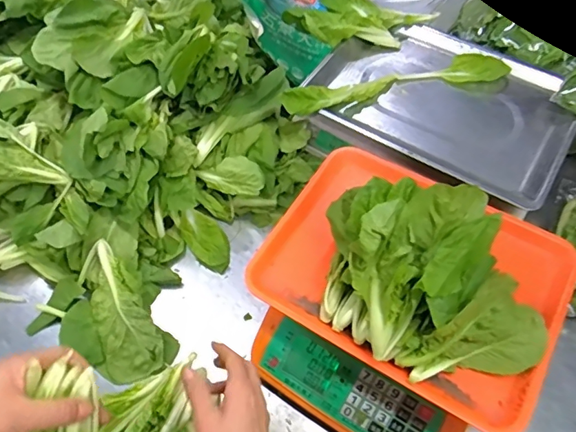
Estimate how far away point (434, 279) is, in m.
0.42
